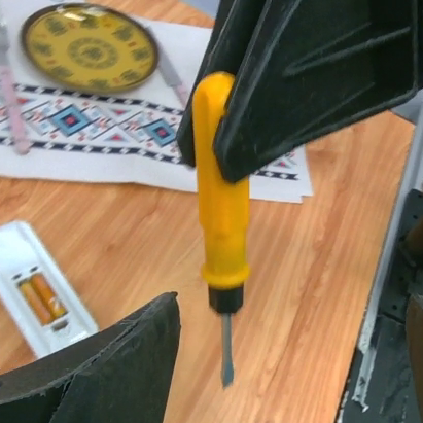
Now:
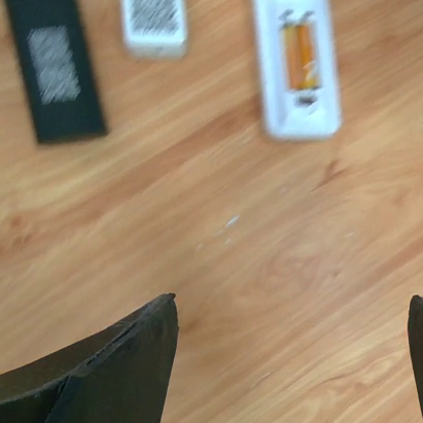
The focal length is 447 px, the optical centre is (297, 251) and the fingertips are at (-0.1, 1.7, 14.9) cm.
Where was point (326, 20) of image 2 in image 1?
[50, 265]
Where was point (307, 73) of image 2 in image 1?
[53, 306]
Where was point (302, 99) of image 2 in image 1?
[57, 326]
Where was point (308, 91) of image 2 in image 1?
[60, 319]
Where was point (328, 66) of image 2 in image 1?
[67, 294]
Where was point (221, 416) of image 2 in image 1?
out of view
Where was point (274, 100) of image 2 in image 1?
[35, 337]
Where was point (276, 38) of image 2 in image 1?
[17, 294]
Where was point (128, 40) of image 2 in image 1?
out of view
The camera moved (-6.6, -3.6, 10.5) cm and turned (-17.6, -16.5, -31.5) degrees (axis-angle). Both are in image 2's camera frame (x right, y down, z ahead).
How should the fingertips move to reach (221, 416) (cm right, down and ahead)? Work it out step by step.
Match in image 1: out of view, so can't triangulate
Estimated depth ≈ 27.6 cm
Right of the camera = (x − centre x) × depth / focal length = (221 − 297) × 27.6 / 447 = -4.7 cm
Down from the camera = (y − centre y) × depth / focal length = (416 − 251) × 27.6 / 447 = 10.2 cm
From the fingertips = (right, down, depth) − fingertips = (-4.7, 10.2, 27.6) − (-0.1, 1.7, 14.9) = (-4.6, 8.5, 12.7) cm
Between the fingers? no
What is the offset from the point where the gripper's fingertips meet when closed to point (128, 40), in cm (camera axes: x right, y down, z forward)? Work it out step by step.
Match in image 1: out of view, so can't triangulate
Estimated depth ≈ 25.7 cm
Right of the camera ≈ -9.8 cm
Down from the camera ≈ -12.3 cm
From the fingertips = (right, down, depth) − fingertips = (-9.8, -12.3, 25.7) − (-0.1, 1.7, 14.9) = (-9.7, -14.0, 10.8) cm
Between the fingers? no
